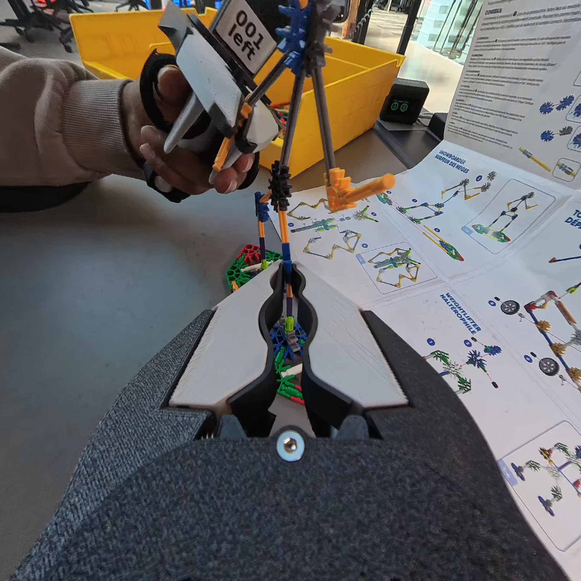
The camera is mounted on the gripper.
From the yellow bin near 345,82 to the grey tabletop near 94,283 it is 35.7 cm.
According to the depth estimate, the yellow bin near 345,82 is 29.8 cm from the camera.
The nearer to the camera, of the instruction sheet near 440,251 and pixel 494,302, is pixel 494,302.
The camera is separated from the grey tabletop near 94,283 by 22.1 cm.
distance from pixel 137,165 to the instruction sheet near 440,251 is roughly 33.2 cm
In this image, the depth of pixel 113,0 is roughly 401.7 cm.
